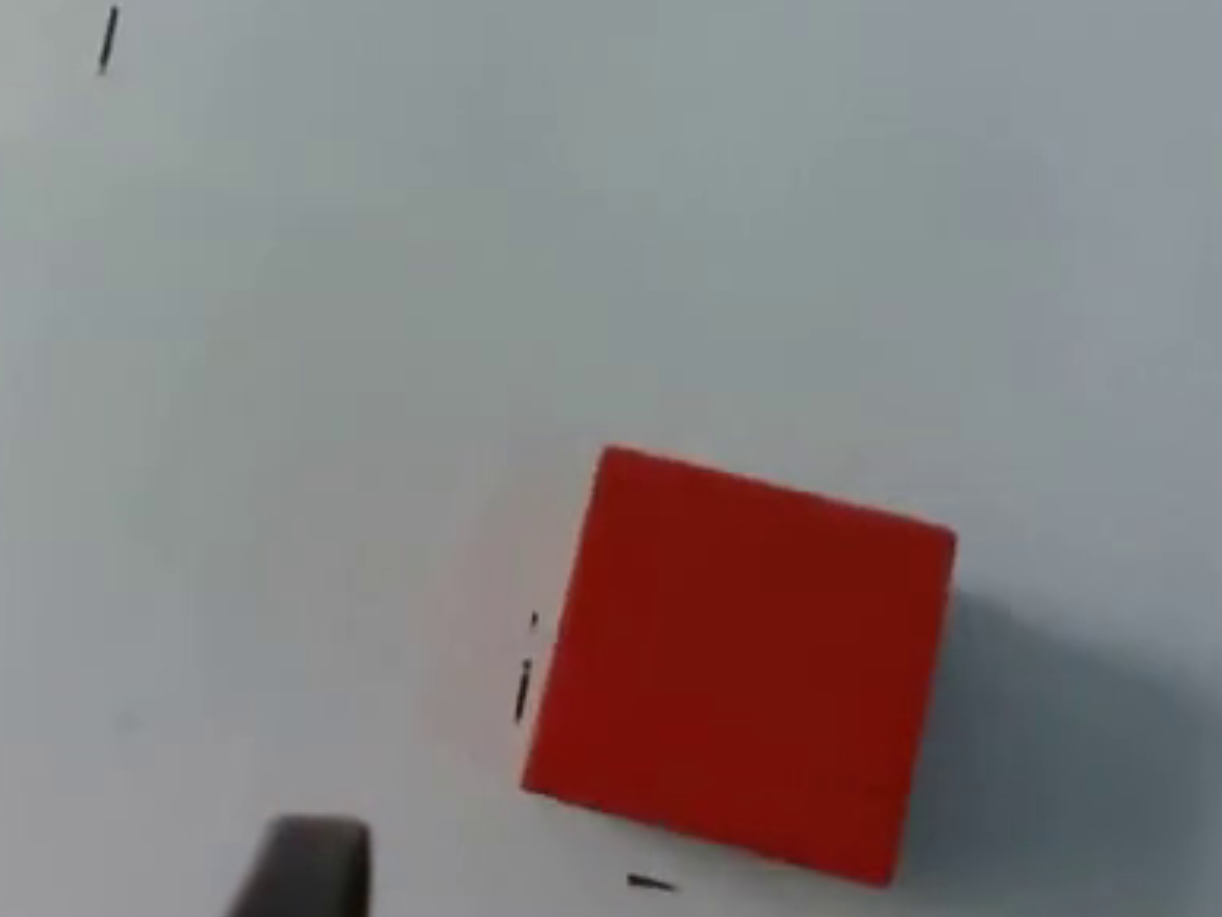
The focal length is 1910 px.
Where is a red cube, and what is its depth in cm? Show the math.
Pixel: (744, 657)
Edge pixels: (566, 621), (924, 708)
Size in the image = sqrt((924 - 566)^2 + (708 - 621)^2) = 368 px
Actual size: about 4.8 cm
Depth = focal length * actual size / size in the image = 1910 * 4.8 / 368 = 24.9 cm
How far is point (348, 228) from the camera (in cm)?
33.2
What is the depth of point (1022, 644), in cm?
30.6
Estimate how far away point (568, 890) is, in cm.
30.3
